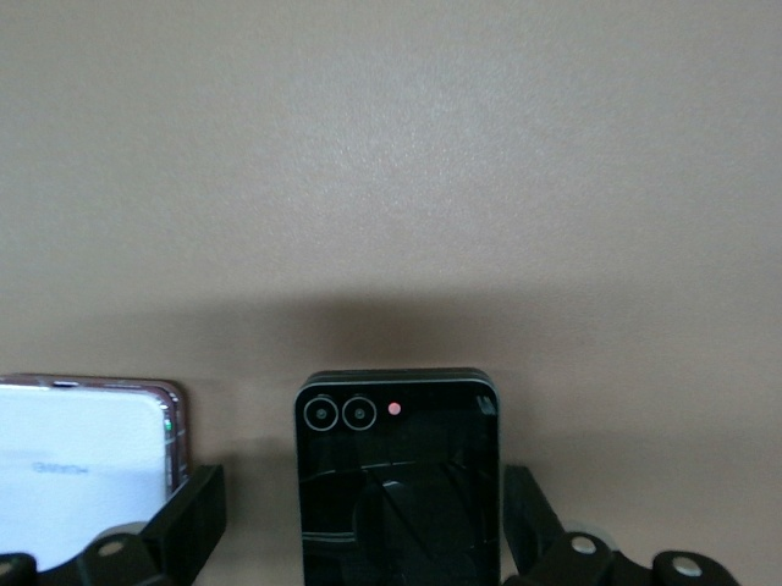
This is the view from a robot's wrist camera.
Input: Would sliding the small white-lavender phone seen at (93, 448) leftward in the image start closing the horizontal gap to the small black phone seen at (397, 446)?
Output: no
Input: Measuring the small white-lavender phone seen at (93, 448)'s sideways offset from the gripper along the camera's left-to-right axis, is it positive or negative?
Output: negative
